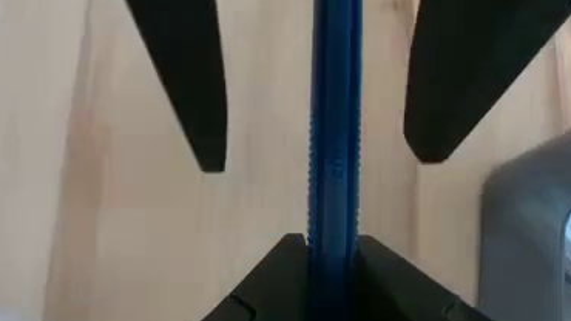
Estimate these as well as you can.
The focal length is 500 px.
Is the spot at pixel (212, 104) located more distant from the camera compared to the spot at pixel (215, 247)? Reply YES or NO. NO
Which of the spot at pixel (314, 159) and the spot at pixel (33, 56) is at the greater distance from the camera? The spot at pixel (33, 56)
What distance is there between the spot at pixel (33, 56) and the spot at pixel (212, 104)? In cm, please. 13.7 cm
